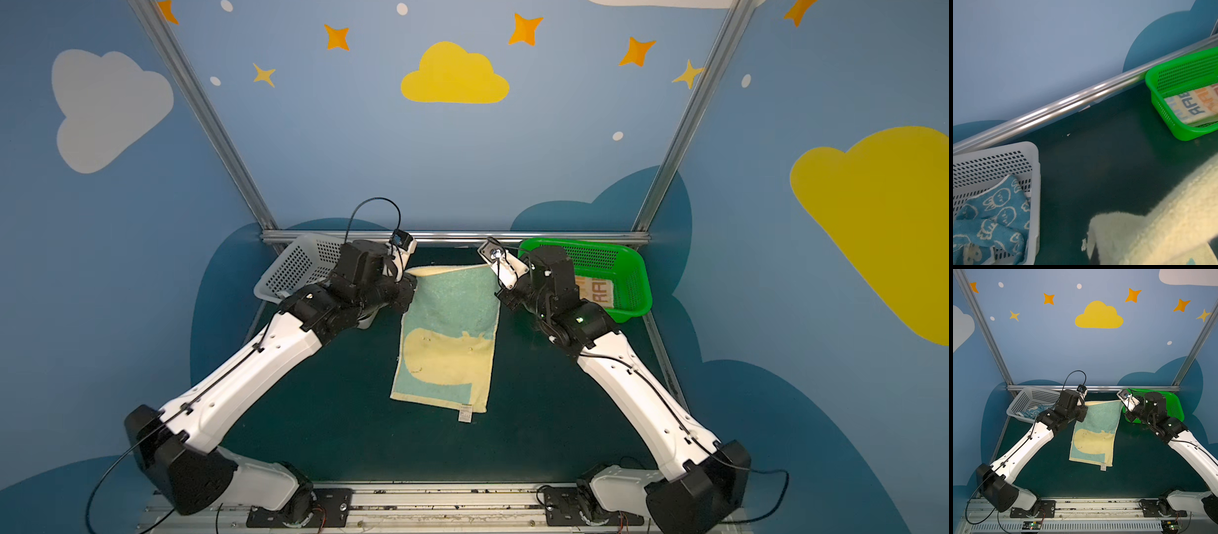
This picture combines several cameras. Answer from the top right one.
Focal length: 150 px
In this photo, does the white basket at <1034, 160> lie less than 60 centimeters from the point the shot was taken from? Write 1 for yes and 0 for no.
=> 1
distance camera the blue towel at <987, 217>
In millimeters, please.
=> 383 millimeters
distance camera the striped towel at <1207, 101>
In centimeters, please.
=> 43 centimeters
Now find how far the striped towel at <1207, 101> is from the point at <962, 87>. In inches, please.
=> 26 inches
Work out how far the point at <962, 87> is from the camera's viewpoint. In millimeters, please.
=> 390 millimeters
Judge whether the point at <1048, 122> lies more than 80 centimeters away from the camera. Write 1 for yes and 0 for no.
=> 0
